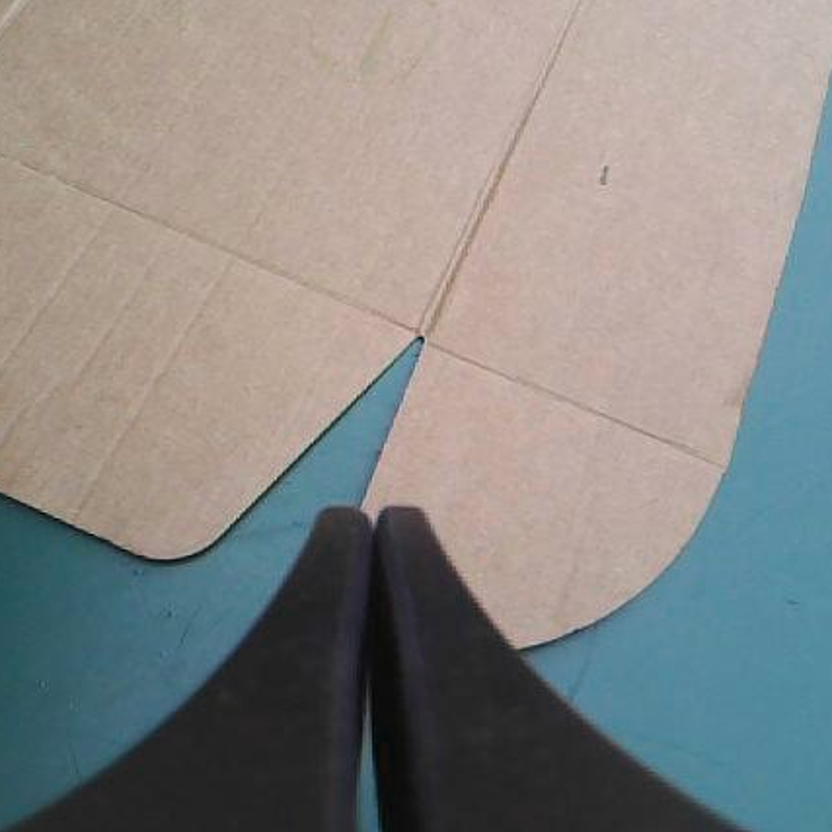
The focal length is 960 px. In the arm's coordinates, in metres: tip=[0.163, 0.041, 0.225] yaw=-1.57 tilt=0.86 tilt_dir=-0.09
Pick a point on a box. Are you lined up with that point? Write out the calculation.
Box: pixel (326, 135)
Going straight down, the gripper lands at: (302, 697)
Error right in the picture ~ -0.001 m
Error up in the picture ~ 0.166 m
Picture right, in the arm's axes = (cos(yaw), sin(yaw)) = (cos(-1.57), sin(-1.57)) = (0.001, -1.000)
Picture up, in the arm's axes = (-sin(yaw), cos(yaw)) = (1.000, 0.001)
Move = error right * picture right + error up * picture up = -0.001 * (0.001, -1.000) + 0.166 * (1.000, 0.001) = (0.166, 0.001) m
New position = tip + move = (0.163, 0.041) + (0.166, 0.001) = (0.329, 0.042) m
Length of the move = sqrt(0.166**2 + 0.001**2) = 0.166 m
Lined up (within 0.02 m)? 0.166 >= 0.02, so no
